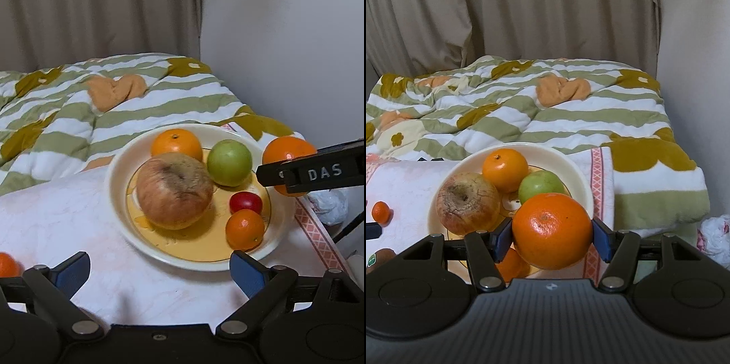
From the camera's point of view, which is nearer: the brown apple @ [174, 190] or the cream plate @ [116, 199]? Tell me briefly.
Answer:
The brown apple, by the look of it.
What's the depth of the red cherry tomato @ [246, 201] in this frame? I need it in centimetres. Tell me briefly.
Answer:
About 24.6 cm.
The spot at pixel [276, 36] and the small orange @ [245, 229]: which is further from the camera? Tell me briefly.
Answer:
The spot at pixel [276, 36] is more distant.
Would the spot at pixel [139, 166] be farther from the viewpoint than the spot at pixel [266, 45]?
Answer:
No.
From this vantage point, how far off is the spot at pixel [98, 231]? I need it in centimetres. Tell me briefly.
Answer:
About 24.6 cm.
